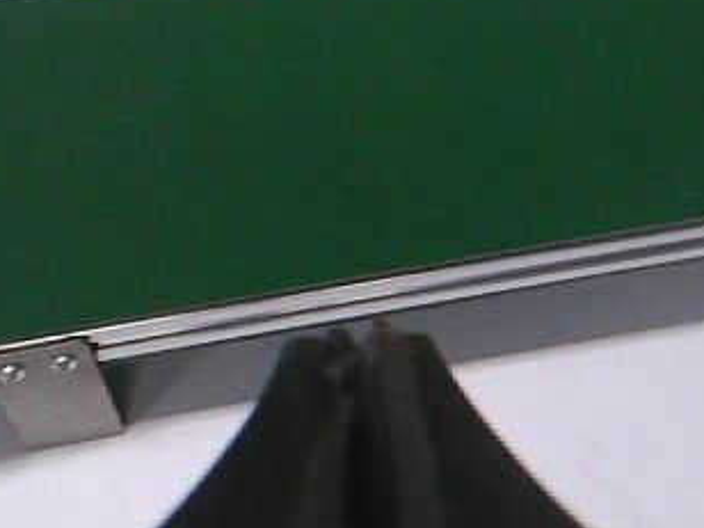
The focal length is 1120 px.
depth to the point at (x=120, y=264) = 0.35 metres
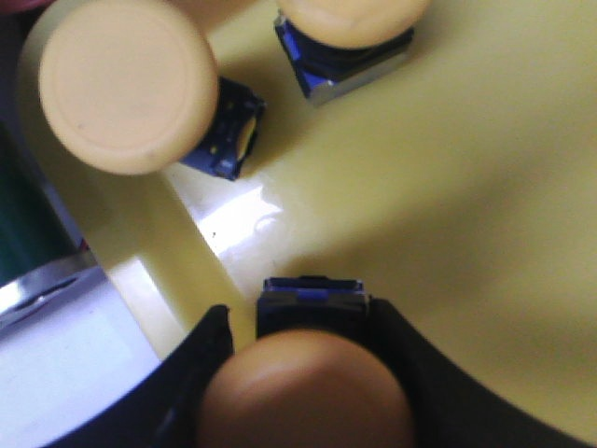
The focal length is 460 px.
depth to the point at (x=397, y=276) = 0.17 metres
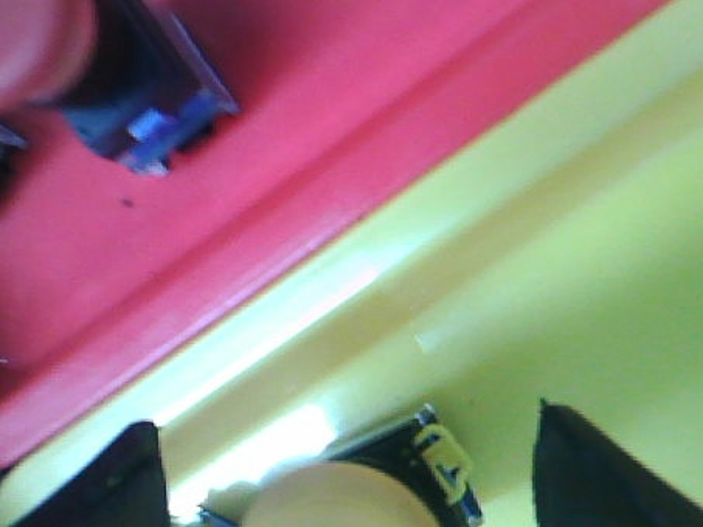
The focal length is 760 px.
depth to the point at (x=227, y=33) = 0.21 metres
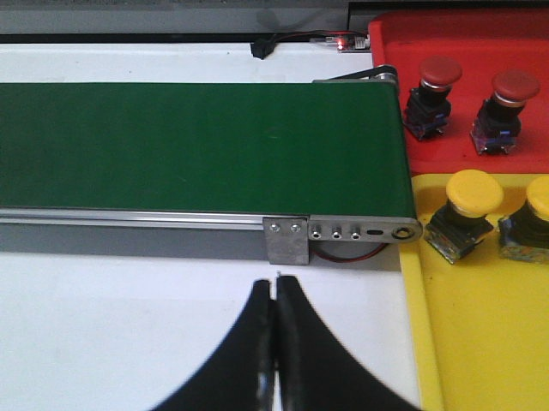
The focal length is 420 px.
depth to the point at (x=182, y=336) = 0.33 metres
